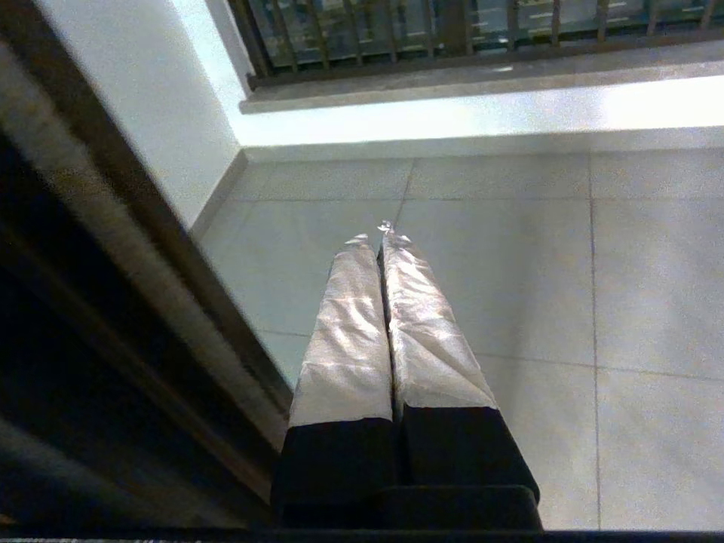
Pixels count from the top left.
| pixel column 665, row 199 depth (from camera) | 144.9 centimetres |
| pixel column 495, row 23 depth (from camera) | 166.7 centimetres |
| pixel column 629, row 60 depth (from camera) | 150.9 centimetres |
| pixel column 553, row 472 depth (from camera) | 108.6 centimetres |
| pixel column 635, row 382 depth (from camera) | 115.8 centimetres |
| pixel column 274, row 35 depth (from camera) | 194.3 centimetres |
